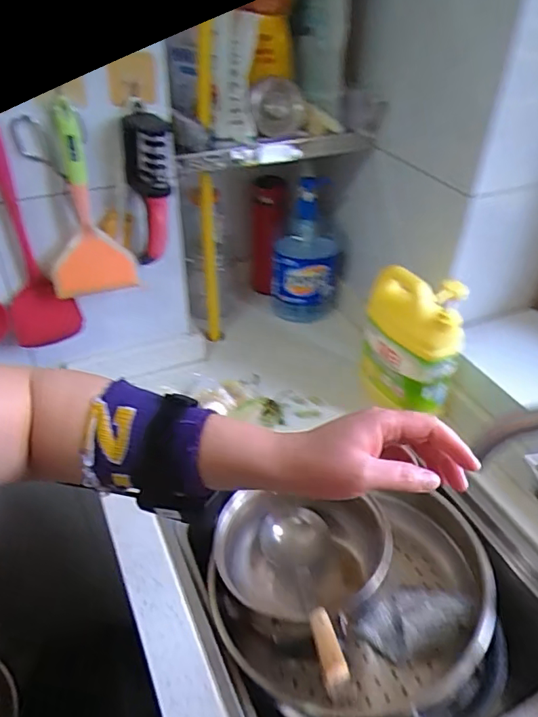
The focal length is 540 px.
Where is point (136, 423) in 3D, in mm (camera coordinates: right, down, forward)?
(-103, 50, 422)

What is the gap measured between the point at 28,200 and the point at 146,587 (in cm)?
53.8

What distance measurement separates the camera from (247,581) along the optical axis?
2.391ft

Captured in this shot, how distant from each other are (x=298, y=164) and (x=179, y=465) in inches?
26.51

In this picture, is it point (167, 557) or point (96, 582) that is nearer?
point (167, 557)

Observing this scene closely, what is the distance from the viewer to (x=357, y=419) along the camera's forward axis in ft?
1.254

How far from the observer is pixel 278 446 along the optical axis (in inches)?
15.46

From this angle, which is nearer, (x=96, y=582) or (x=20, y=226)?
(x=20, y=226)

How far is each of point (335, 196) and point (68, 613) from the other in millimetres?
924

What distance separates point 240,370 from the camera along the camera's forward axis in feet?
3.143

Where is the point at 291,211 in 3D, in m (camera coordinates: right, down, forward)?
(0.044, -0.288, 1.061)

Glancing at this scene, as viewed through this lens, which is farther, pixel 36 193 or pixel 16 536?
pixel 16 536

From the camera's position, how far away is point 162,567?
658mm

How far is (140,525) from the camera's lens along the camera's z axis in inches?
27.33

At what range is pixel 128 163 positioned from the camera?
741 mm

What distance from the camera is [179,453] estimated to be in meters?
0.411

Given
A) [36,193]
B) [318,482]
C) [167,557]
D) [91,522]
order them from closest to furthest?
[318,482] → [167,557] → [36,193] → [91,522]

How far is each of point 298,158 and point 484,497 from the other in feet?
1.985

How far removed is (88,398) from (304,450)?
0.173 metres

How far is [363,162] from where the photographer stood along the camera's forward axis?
0.883 m

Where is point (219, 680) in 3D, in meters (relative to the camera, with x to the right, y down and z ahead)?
(-0.052, 0.339, 0.573)

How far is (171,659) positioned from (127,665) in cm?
56.3

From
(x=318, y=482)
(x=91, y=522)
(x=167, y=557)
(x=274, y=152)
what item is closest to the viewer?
(x=318, y=482)
